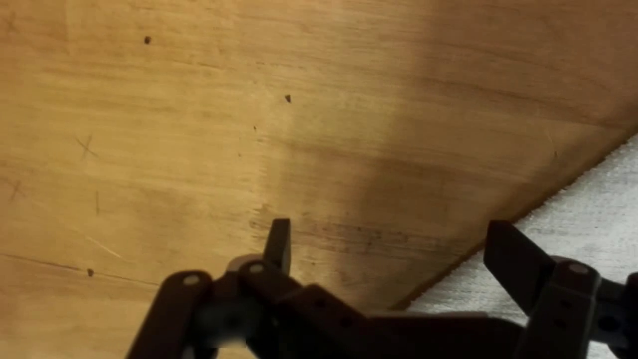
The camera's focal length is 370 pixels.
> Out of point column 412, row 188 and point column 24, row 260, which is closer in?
Point column 412, row 188
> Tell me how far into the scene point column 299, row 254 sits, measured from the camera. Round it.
9 inches
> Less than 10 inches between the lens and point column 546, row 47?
Yes
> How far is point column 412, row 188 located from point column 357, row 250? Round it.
2 inches
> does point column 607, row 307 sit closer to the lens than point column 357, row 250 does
Yes
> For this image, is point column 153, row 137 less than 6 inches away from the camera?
No
